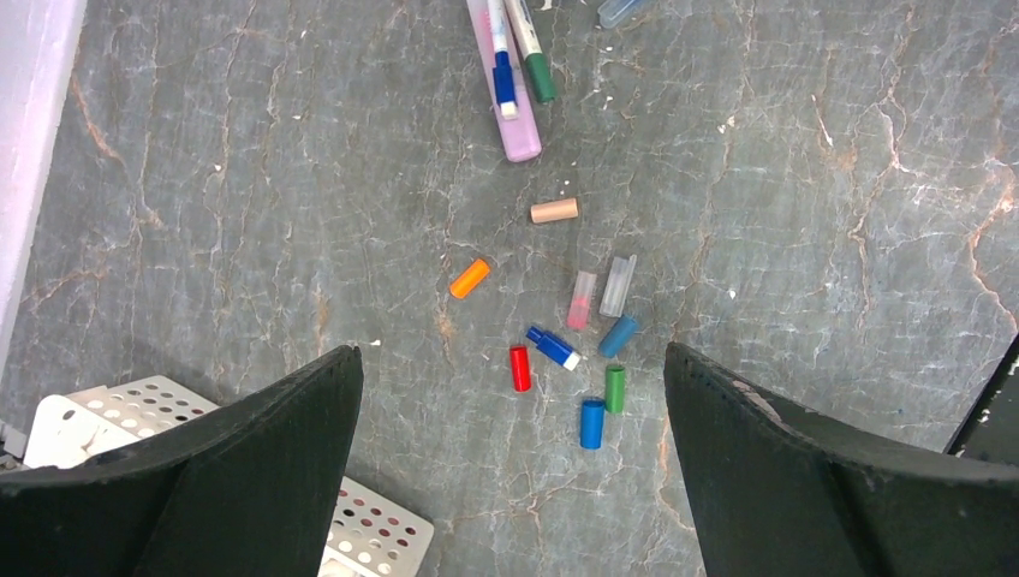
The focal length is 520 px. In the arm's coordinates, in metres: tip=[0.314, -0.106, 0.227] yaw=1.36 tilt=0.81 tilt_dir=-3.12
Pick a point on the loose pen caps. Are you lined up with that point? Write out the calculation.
Loose pen caps: pixel (618, 337)
Going straight down, the gripper lands at: (586, 287)
Gap right in the image: about 0.021 m
Gap up in the image: about -0.033 m
Image right, in the arm's axes = (cos(yaw), sin(yaw)) = (cos(1.36), sin(1.36)) = (0.209, 0.978)
Image up, in the arm's axes = (-sin(yaw), cos(yaw)) = (-0.978, 0.209)
Move = gap right * image right + gap up * image up = 0.021 * (0.209, 0.978) + (-0.033) * (-0.978, 0.209) = (0.037, 0.014) m
New position = tip + move = (0.314, -0.106) + (0.037, 0.014) = (0.351, -0.092) m
Length of the move = sqrt(0.037^2 + 0.014^2) = 0.040 m
Lined up (within 0.02 m)? 0.040 >= 0.02, so no
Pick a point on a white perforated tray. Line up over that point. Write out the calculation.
White perforated tray: pixel (361, 529)
Going straight down, the gripper lands at: (586, 287)
Gap right in the image: about -0.150 m
Gap up in the image: about -0.169 m
Image right, in the arm's axes = (cos(yaw), sin(yaw)) = (cos(1.36), sin(1.36)) = (0.209, 0.978)
Image up, in the arm's axes = (-sin(yaw), cos(yaw)) = (-0.978, 0.209)
Move = gap right * image right + gap up * image up = -0.150 * (0.209, 0.978) + (-0.169) * (-0.978, 0.209) = (0.134, -0.182) m
New position = tip + move = (0.314, -0.106) + (0.134, -0.182) = (0.448, -0.288) m
Length of the move = sqrt(0.134^2 + (-0.182)^2) = 0.226 m
Lined up already (within 0.02 m)? 0.226 >= 0.02, so no
